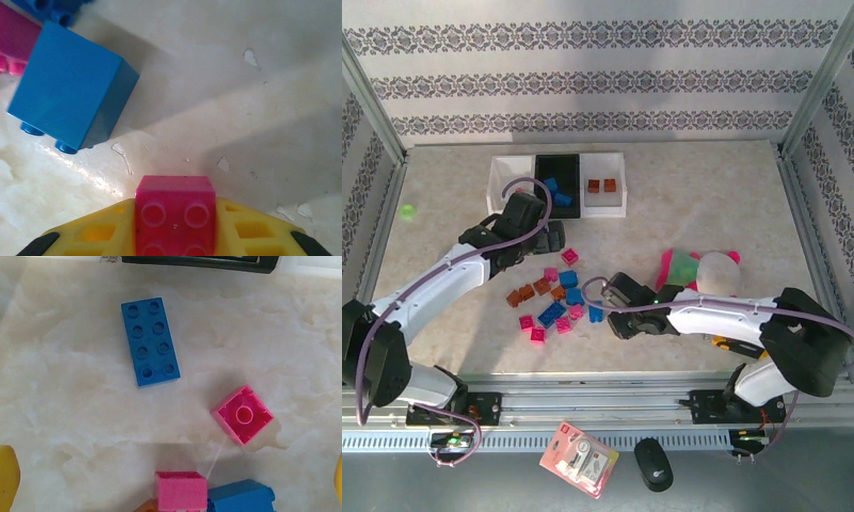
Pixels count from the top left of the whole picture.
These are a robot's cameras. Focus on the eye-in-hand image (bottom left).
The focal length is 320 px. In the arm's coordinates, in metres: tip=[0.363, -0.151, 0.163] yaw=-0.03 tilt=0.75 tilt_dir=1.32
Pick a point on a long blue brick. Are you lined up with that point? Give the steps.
Long blue brick: at (151, 341)
Where the gripper would land if lowered vertically: (136, 447)
Error right in the image ≈ 0.007 m
Error up in the image ≈ 0.075 m
Image right, in the arm's axes = (cos(yaw), sin(yaw)) = (cos(-0.03), sin(-0.03)) = (1.000, -0.030)
Image up, in the arm's axes = (-sin(yaw), cos(yaw)) = (0.030, 1.000)
Move = error right × image right + error up × image up = 0.007 × (1.000, -0.030) + 0.075 × (0.030, 1.000) = (0.009, 0.075) m
Goal = tip + move = (0.363, -0.151) + (0.009, 0.075) = (0.372, -0.076) m
Distance to move = √(0.009² + 0.075²) = 0.076 m
Lined up (within 0.02 m)? 0.076 ≥ 0.02, so no
